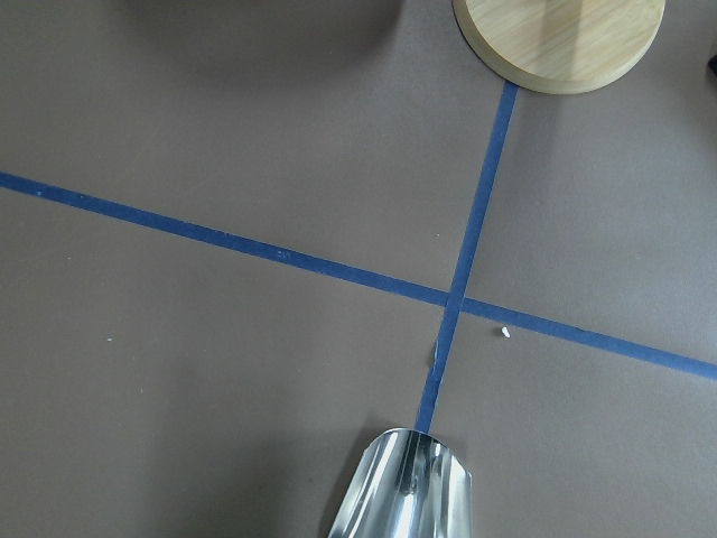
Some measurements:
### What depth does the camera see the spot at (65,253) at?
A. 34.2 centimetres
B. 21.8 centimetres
A.

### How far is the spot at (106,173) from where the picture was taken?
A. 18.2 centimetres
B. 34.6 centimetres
B.

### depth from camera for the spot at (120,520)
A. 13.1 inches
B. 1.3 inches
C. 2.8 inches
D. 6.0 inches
A.

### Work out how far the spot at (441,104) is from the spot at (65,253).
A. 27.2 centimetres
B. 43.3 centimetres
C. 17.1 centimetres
A.

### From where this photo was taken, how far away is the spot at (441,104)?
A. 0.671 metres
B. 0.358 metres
B.

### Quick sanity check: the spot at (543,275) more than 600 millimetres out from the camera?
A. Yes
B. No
B.

